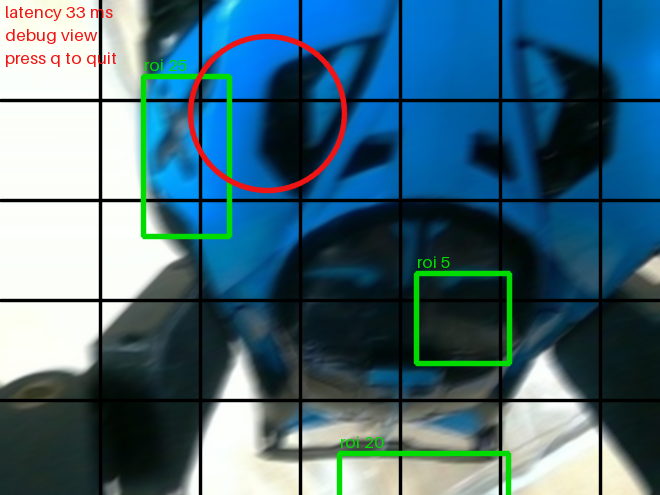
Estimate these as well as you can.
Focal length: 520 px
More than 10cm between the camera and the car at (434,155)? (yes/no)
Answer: No.
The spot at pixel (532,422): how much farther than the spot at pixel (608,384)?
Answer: Roughly 18.3cm.
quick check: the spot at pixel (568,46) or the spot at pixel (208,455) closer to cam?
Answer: The spot at pixel (568,46).
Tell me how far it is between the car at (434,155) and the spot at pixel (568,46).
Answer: Roughly 1.5cm.
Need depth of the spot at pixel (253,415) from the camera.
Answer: Roughly 25.4cm.
